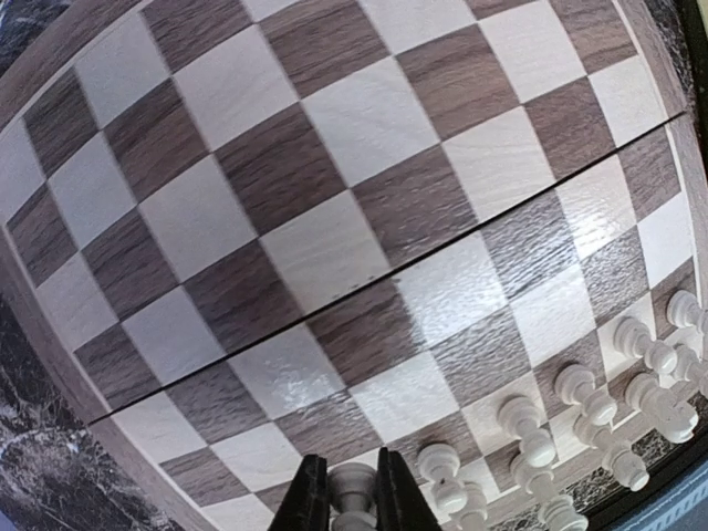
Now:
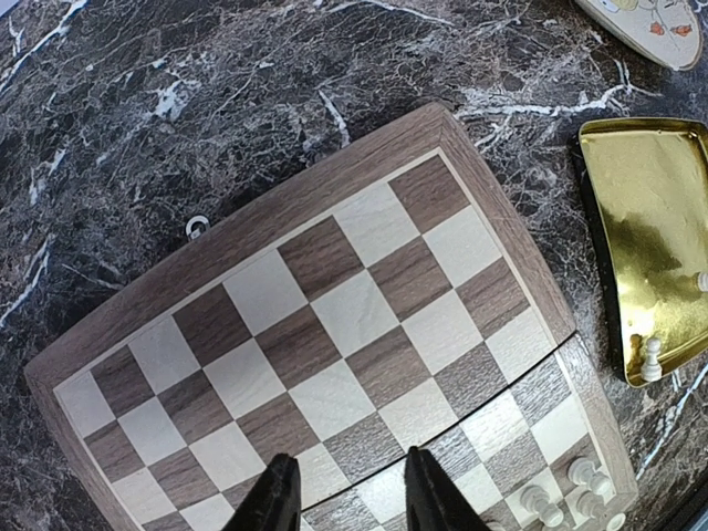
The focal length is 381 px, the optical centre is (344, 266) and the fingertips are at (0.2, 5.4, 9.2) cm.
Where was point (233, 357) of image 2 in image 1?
[221, 54]
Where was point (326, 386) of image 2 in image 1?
[363, 96]
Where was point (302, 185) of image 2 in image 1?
out of view
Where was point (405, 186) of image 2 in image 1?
out of view
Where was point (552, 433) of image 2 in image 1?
[659, 241]
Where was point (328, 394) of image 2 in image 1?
[364, 108]
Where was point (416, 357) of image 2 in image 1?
[499, 72]
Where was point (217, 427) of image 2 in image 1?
[184, 167]
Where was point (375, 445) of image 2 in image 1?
[434, 202]
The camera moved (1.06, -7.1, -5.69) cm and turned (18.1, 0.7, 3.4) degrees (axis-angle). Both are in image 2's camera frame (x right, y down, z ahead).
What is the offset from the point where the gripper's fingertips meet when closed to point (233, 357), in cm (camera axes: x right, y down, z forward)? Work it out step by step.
Match in image 1: (221, 54)
Lens distortion: too large to triangulate
Depth by eye ≈ 17.0 cm
Right of the camera ≈ -5.2 cm
Down from the camera ≈ 4.3 cm
From the fingertips = (right, down, depth) - fingertips = (-5.2, 4.3, 17.0) - (0.2, 5.4, 9.2) = (-5.4, -1.1, 7.8) cm
Would closing now pinch that exact spot? no
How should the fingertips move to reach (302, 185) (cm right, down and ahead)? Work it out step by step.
Match in image 1: out of view, so can't triangulate
Depth by eye ≈ 17.8 cm
Right of the camera = (x - centre x) · depth / focal length = (302 - 344) · 17.8 / 381 = -2.0 cm
Down from the camera = (y - centre y) · depth / focal length = (185 - 266) · 17.8 / 381 = -3.8 cm
From the fingertips = (right, down, depth) - fingertips = (-2.0, -3.8, 17.8) - (0.2, 5.4, 9.2) = (-2.2, -9.2, 8.6) cm
Would closing now pinch that exact spot? no
